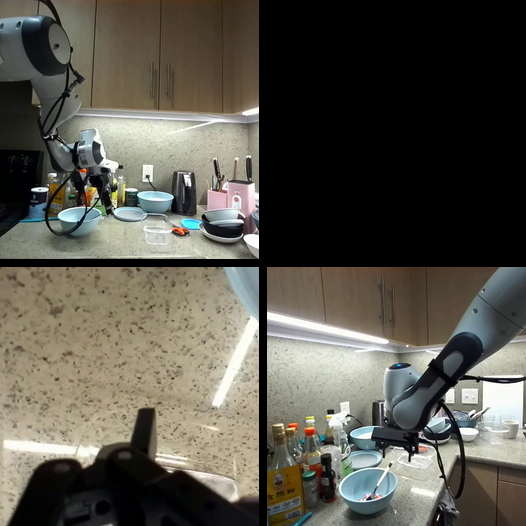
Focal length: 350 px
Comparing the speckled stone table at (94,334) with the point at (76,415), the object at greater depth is the point at (76,415).
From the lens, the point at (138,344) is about 10 inches away.
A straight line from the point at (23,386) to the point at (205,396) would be 6 inches long.
